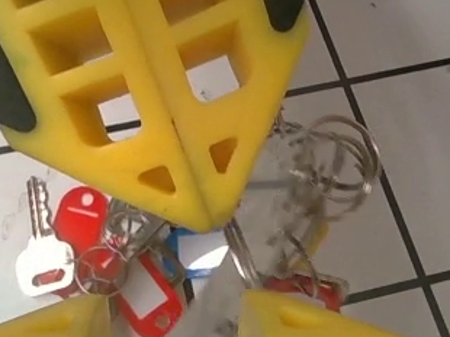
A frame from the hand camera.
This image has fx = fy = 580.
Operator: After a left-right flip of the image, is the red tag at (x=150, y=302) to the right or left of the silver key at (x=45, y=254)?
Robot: left
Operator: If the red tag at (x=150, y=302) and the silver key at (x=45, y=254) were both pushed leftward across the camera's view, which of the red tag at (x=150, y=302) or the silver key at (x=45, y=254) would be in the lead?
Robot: the silver key
